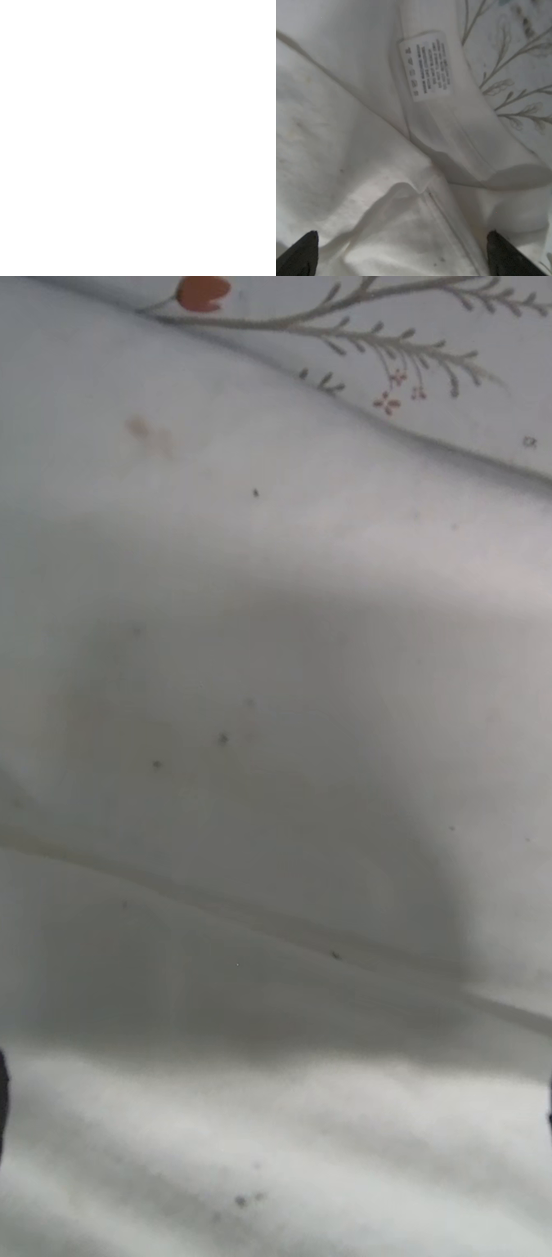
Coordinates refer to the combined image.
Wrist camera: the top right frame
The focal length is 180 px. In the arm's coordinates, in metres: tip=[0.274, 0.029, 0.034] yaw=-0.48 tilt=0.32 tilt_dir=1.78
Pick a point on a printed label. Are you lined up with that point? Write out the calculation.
Printed label: pixel (423, 65)
Spot straight below the gripper: (404, 229)
Gap right in the image ≈ 0.008 m
Gap up in the image ≈ 0.087 m
Image right, in the arm's axes = (cos(yaw), sin(yaw)) = (cos(-0.48), sin(-0.48)) = (0.887, -0.462)
Image up, in the arm's axes = (-sin(yaw), cos(yaw)) = (0.462, 0.887)
Move = gap right * image right + gap up * image up = 0.008 * (0.887, -0.462) + 0.087 * (0.462, 0.887) = (0.047, 0.073) m
New position = tip + move = (0.274, 0.029) + (0.047, 0.073) = (0.321, 0.102) m
Distance to move = sqrt(0.047^2 + 0.073^2) = 0.087 m
Lined up (within 0.02 m)? 0.087 >= 0.02, so no
